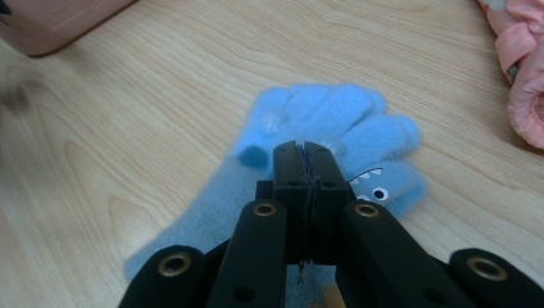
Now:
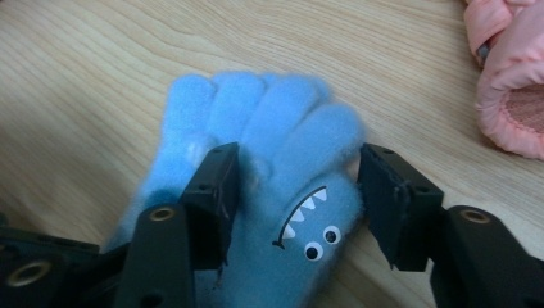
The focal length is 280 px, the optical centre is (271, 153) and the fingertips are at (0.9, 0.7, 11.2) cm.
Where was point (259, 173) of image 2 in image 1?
[333, 151]
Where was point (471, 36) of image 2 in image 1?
[502, 59]
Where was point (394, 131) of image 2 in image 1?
[436, 132]
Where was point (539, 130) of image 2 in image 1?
out of view
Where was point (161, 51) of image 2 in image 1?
[236, 63]
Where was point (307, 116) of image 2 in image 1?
[366, 117]
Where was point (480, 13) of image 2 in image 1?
[509, 41]
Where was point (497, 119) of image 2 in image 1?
[527, 120]
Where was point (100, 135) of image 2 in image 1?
[186, 125]
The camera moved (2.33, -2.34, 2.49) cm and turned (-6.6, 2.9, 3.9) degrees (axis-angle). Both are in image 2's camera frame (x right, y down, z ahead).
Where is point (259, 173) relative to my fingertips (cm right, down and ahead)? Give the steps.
Same point in image 1: (333, 151)
Lens distortion: small
With the camera's turn undone = (333, 151) rotated by (6.6, -2.9, -3.9) degrees = (317, 115)
Shift in x = 317 - 259 = 58 px
Pixels from centre = 317 - 271 = 46 px
Depth = (focal length * move right - pixels from centre * move ahead) / shift = (280 * 2.33 - 46 * 2.49) / 58 = (652.4 - 114.54) / 58 = 537.86 / 58 = 9.3 cm
Right of the camera = (x - centre x) * depth / focal length = (259 - 271) * 9.3 / 280 = -0.4 cm
Down from the camera = (y - centre y) * depth / focal length = (173 - 153) * 9.3 / 280 = 0.7 cm
Offset = (right, down, depth) - fingertips = (-0.4, 0.7, 9.3) - (0.9, 0.7, 11.2) = (-1.3, 0.0, -1.9) cm
Between the fingers? yes
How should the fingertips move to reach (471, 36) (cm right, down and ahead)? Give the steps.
Same point in image 1: (502, 59)
Lens distortion: small
With the camera's turn undone = (502, 59) rotated by (6.6, -2.9, -3.9) degrees = (482, 11)
Shift in y = 11 - 36 = -25 px
Pixels from centre = 11 - 153 = -142 px
Depth = (focal length * move down - pixels from centre * move ahead) / shift = (280 * (-2.34) - (-142) * 2.49) / (-25) = (-655.2 - (-353.58)) / (-25) = -301.62 / (-25) = 12.1 cm
Right of the camera ≈ 8.8 cm
Down from the camera ≈ -5.1 cm
Offset = (right, down, depth) - fingertips = (8.8, -5.1, 12.1) - (0.9, 0.7, 11.2) = (7.9, -5.8, 0.9) cm
Between the fingers? no
